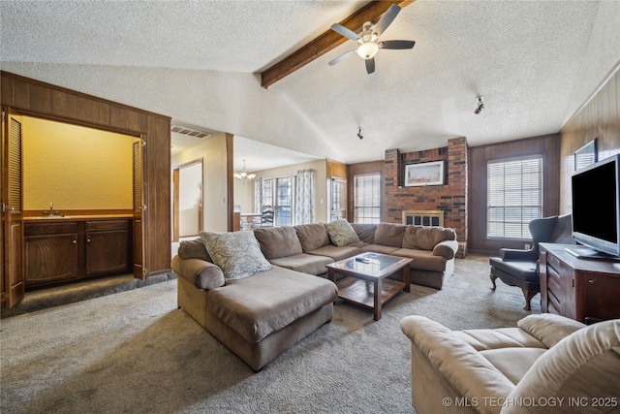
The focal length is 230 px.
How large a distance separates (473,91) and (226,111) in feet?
13.6

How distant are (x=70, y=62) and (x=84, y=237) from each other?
2124 millimetres

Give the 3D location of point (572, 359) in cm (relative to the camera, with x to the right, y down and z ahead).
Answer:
(60, 35, 53)

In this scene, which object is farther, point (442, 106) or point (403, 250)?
point (442, 106)

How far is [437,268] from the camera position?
2969 millimetres

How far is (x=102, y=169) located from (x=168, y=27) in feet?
8.23

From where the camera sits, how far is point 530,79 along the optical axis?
326cm

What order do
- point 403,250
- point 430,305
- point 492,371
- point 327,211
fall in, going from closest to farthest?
point 492,371 → point 430,305 → point 403,250 → point 327,211

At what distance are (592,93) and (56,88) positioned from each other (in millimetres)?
6162

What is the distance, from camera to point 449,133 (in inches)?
190

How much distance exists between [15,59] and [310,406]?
4.01 metres

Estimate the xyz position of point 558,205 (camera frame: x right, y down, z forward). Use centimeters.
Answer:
(468, -4, 432)

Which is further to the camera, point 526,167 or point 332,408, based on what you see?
point 526,167

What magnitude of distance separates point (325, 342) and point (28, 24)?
3661 mm

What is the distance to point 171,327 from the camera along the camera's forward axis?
2.10m

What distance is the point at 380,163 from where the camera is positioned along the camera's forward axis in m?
6.67

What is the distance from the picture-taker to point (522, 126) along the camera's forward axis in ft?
13.9

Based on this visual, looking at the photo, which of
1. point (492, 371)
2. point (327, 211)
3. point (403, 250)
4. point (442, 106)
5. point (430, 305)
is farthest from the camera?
point (327, 211)

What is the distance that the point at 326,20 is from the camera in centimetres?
299

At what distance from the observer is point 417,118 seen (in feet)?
15.2

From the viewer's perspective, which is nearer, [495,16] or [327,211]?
[495,16]

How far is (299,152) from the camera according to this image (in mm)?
5730

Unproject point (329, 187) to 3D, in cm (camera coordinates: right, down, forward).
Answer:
(57, -56, 662)
